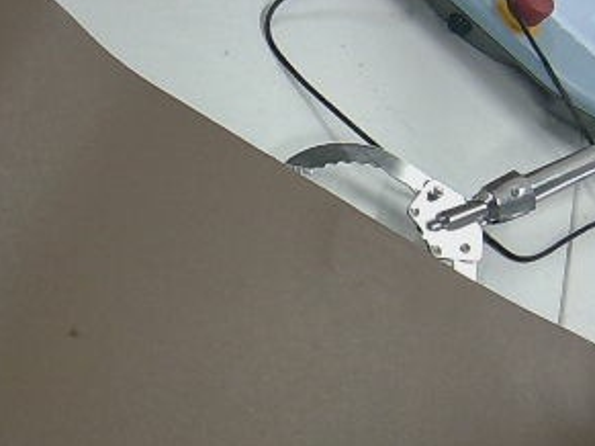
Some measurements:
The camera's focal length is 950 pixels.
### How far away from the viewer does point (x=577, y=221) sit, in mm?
about 659 millimetres

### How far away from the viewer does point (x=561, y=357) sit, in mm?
about 425 millimetres

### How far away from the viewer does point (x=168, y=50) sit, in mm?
about 542 millimetres

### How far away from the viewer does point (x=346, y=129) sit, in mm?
about 587 millimetres

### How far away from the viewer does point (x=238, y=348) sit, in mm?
about 341 millimetres

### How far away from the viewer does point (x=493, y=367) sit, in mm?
about 404 millimetres

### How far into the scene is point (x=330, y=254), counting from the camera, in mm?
about 386 millimetres

